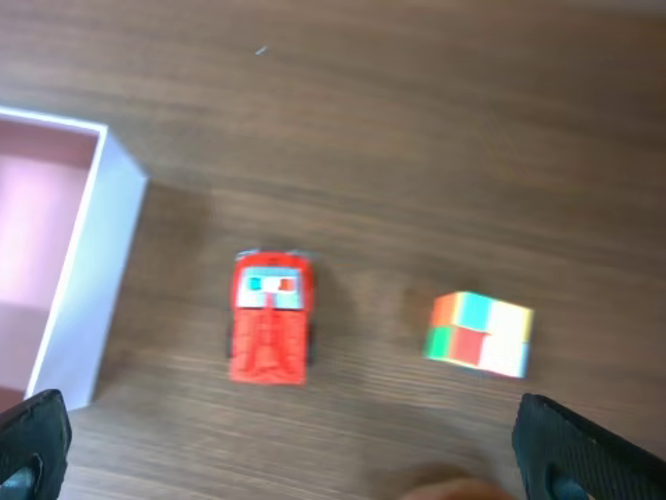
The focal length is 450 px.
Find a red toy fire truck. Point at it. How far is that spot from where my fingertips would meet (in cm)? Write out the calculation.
Where the fingertips would meet: at (294, 413), depth ≈ 9.5 cm
Red toy fire truck: at (274, 285), depth ≈ 29.7 cm
Ahead = object depth - fingertip depth = 29.7 - 9.5 = 20.2 cm
Right of the fingertips ≈ -1.4 cm
Down from the fingertips ≈ -1.0 cm
Straight-line distance = √(ahead² + right² + down²) = √(20.2² + (-1.4)² + (-1.0)²) = 20.3 cm
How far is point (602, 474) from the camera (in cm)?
6.9
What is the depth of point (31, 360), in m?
0.35
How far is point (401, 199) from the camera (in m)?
0.39
